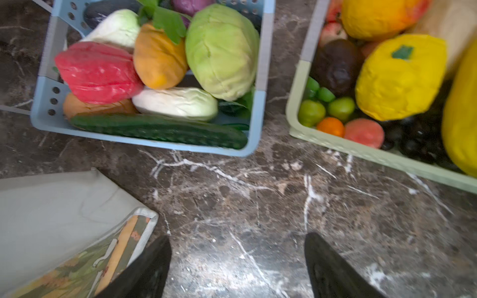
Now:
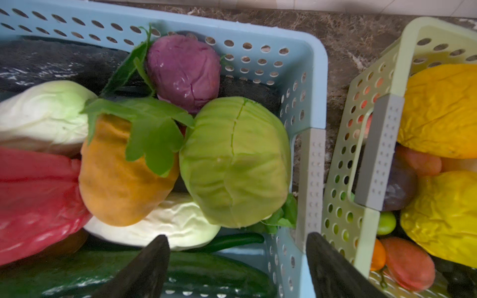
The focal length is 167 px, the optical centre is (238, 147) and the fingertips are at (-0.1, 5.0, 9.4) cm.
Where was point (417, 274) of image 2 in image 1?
[363, 133]
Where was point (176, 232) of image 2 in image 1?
[186, 102]
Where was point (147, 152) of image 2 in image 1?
[164, 26]
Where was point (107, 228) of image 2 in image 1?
[147, 101]
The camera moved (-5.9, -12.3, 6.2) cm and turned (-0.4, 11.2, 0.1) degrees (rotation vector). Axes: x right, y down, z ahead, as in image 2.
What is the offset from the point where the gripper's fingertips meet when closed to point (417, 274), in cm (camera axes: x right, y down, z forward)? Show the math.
Same point in image 1: (363, 133)
Lens distortion: small
With the camera's turn undone = (363, 133) rotated by (0.4, -11.2, -0.1) degrees = (318, 133)
Parallax in y = 133 − 274 = -141 px
Pixels from centre = 133 − 147 = -14 px
Depth = (focal length × move down − pixels from centre × move ahead) / parallax = (167 × (-12.3) − (-14) × 6.2) / (-141) = (-2054.1 − (-86.8)) / (-141) = -1967.3 / (-141) = 14.0 cm
Right of the camera ≈ 15.1 cm
Down from the camera ≈ 10.0 cm
Offset = (right, down, depth) − fingertips = (15.1, 10.0, 14.0) − (-0.1, 5.0, 9.4) = (15.2, 5.0, 4.6) cm
Between the fingers? no
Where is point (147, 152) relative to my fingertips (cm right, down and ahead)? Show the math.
Same point in image 1: (164, 26)
Lens distortion: small, but non-square pixels can throw off triangulation
Estimated depth ≈ 9.3 cm
Right of the camera = (x − centre x) × depth / focal length = (147 − 238) × 9.3 / 167 = -5.1 cm
Down from the camera = (y − centre y) × depth / focal length = (152 − 147) × 9.3 / 167 = 0.3 cm
Offset = (right, down, depth) − fingertips = (-5.1, 0.3, 9.3) − (-0.1, 5.0, 9.4) = (-5.0, -4.7, -0.1) cm
Between the fingers? no
